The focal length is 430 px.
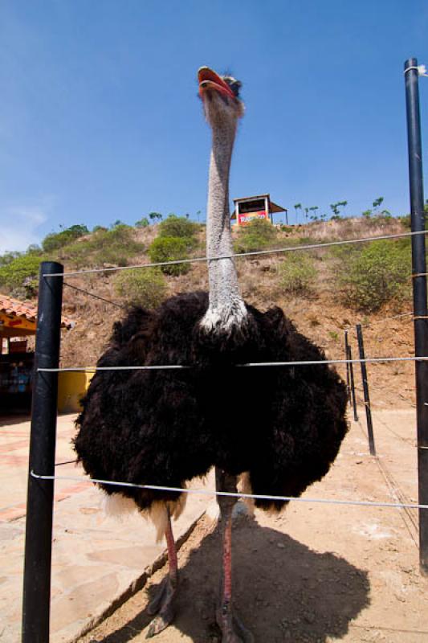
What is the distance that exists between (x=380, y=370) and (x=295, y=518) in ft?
31.3

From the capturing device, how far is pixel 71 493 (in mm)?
4508

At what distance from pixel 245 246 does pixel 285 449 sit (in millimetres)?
20571

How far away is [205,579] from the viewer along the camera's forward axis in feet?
9.43

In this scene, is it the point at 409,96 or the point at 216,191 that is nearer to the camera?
the point at 216,191

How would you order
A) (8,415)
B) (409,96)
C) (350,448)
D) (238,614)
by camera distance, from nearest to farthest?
(238,614) → (409,96) → (350,448) → (8,415)

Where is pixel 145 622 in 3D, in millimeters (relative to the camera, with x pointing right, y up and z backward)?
(-385, -1696, -2424)

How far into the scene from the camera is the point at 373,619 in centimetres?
240

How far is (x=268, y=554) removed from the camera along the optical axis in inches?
127

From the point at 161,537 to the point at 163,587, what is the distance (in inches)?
11.2

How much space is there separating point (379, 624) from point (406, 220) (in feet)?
92.6

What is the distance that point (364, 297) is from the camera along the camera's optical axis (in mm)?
14453

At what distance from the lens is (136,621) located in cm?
242

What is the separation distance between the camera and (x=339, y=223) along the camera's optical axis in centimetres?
3219

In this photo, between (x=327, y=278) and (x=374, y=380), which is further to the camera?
(x=327, y=278)

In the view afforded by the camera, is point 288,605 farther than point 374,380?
No

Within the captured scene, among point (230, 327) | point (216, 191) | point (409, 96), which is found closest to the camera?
point (230, 327)

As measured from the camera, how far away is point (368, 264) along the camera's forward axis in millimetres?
14477

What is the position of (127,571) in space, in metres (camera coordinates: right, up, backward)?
(-0.57, -1.64, -2.82)

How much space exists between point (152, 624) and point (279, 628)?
0.69 m

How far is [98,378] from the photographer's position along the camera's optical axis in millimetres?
2295

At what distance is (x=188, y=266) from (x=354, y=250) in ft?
23.0

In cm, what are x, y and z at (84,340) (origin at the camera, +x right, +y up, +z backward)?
(-423, -62, -1405)
